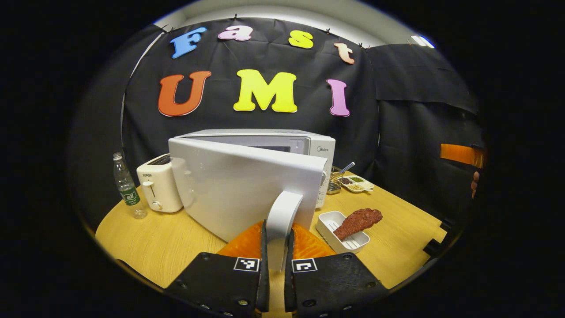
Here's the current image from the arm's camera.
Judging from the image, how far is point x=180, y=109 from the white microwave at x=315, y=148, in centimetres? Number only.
67.7
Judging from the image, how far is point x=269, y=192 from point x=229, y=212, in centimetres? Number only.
8.6
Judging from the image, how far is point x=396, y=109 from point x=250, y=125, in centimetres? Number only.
97.6
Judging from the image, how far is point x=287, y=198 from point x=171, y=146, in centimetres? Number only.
25.5
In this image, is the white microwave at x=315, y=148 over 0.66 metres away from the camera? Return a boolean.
False
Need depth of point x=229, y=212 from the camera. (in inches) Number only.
7.1
